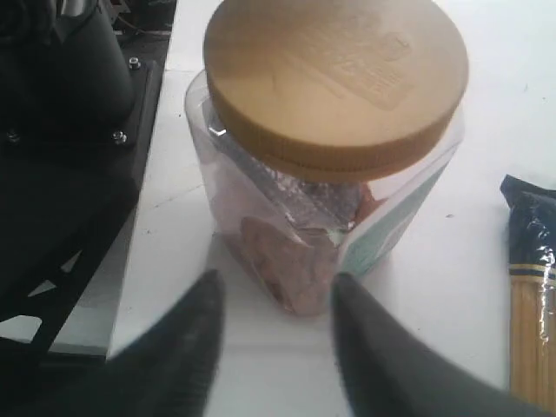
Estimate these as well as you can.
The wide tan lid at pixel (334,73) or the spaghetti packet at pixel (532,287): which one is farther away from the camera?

The spaghetti packet.

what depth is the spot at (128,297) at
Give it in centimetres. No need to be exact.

26 centimetres.

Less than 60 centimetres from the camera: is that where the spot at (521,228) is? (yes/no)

Yes.

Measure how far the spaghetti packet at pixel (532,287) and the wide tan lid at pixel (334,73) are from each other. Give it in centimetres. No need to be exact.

19 centimetres.

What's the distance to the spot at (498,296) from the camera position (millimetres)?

266 millimetres.

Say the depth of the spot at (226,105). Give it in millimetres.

141 millimetres.

